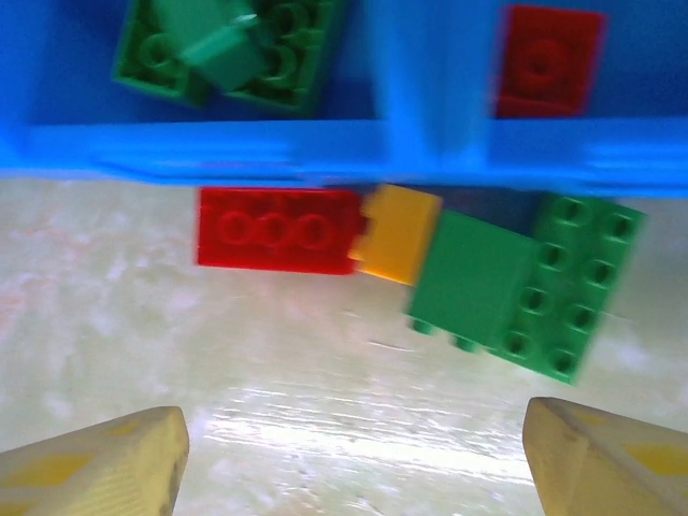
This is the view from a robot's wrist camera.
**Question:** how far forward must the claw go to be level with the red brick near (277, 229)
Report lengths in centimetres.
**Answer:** 8.5cm

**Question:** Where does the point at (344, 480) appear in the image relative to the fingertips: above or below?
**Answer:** below

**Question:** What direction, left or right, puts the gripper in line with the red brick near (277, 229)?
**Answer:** left

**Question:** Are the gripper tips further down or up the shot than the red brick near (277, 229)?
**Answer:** down

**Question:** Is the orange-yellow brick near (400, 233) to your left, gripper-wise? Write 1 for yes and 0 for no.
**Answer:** 0

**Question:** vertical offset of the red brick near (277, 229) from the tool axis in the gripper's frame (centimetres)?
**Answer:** up by 1.4cm

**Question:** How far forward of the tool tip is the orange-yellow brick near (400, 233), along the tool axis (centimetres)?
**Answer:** 6.4cm

